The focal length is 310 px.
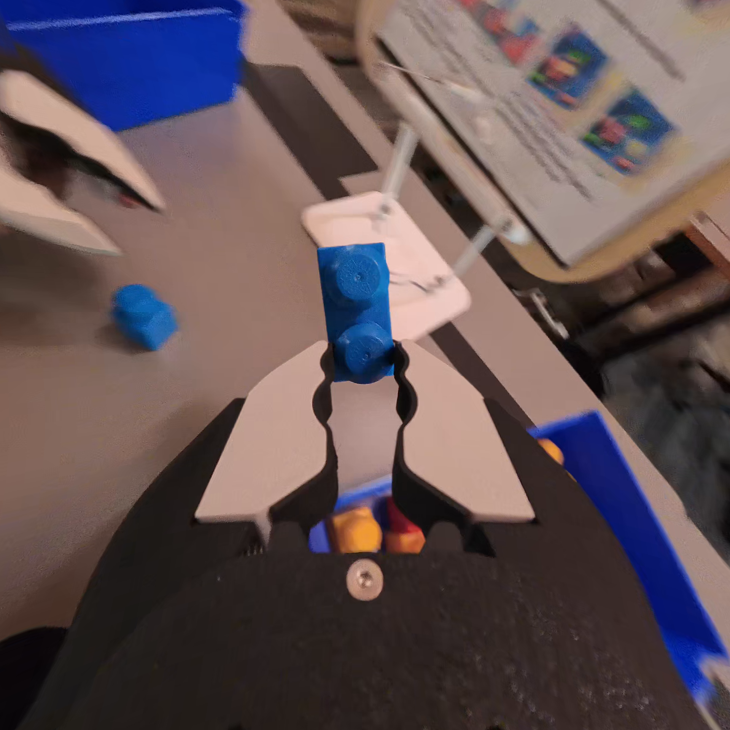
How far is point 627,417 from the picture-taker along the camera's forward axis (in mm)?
1573

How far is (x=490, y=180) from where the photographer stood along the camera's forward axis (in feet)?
0.866

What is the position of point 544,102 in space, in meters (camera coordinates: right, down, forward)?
(0.134, -0.195, 0.230)

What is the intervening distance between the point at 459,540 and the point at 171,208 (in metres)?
0.425

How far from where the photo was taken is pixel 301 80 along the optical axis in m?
0.524

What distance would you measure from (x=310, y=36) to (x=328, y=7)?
1.820ft

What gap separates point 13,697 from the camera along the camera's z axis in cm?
17.1

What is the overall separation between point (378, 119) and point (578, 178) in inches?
83.26

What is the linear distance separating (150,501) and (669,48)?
1.128ft

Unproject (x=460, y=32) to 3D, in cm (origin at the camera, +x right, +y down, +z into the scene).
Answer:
(7.7, -26.9, 24.9)

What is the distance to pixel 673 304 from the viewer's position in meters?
2.236

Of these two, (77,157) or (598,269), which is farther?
(598,269)

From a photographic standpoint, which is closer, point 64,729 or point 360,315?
point 64,729

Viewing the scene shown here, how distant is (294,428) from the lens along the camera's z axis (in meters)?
0.083

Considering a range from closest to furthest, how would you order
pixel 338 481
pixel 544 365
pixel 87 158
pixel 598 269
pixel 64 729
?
pixel 64 729 → pixel 87 158 → pixel 598 269 → pixel 338 481 → pixel 544 365

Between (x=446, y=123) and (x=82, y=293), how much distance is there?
0.362 m

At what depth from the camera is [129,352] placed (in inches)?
10.79

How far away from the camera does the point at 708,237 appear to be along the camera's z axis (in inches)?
40.67

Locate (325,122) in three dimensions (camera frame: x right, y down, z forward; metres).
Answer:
(-0.066, -0.394, 0.501)

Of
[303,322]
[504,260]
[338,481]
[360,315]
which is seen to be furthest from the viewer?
[504,260]

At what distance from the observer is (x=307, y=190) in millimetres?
427

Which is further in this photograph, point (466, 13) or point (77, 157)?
point (466, 13)

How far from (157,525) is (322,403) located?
50mm
